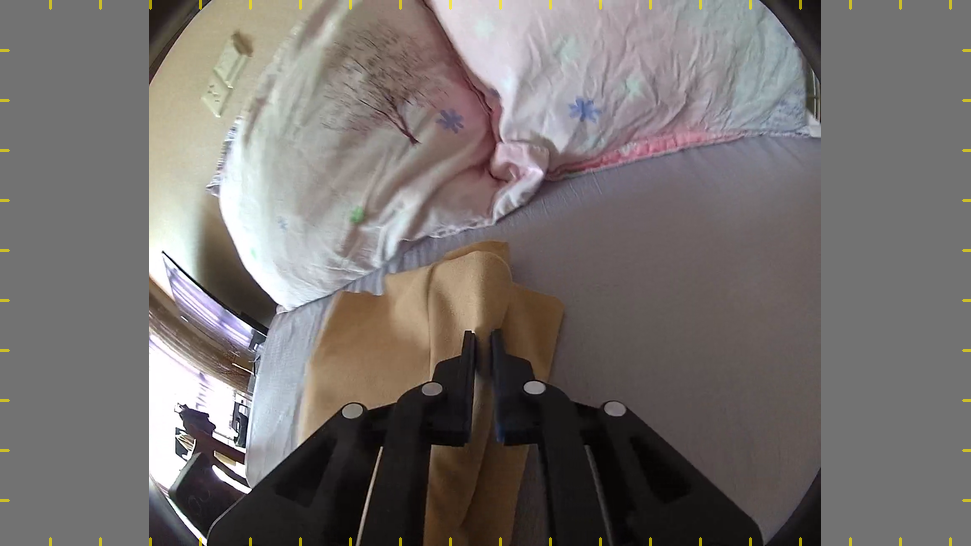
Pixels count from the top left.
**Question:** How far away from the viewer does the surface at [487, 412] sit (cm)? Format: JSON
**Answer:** {"estimate_cm": 10.2}

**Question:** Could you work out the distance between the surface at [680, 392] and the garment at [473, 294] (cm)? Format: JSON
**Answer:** {"estimate_cm": 12.6}

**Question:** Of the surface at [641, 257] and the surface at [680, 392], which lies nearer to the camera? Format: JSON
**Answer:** {"estimate": "surface at [680, 392]"}

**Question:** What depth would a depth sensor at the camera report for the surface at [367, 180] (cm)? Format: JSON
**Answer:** {"estimate_cm": 22.2}

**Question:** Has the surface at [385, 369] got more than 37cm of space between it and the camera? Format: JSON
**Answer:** {"estimate": false}

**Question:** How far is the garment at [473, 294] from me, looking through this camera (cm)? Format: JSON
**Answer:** {"estimate_cm": 13.4}

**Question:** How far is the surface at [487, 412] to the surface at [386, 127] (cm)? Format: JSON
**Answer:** {"estimate_cm": 23.5}

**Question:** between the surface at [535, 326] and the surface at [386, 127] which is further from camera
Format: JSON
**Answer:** {"estimate": "surface at [386, 127]"}

